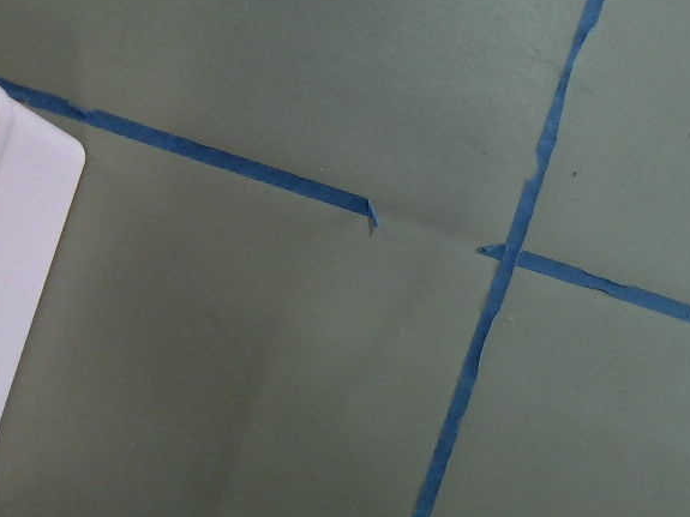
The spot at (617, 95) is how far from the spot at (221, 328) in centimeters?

27.2 cm

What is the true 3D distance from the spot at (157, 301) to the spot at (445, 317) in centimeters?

16.9 cm

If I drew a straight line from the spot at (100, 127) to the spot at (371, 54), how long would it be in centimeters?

16.3 cm

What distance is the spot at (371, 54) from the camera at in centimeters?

32.4 cm

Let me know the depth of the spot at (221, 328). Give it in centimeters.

32.8 cm

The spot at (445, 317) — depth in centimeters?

32.7 cm

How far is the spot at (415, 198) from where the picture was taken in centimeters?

32.6 cm

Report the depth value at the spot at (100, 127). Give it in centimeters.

32.5 cm

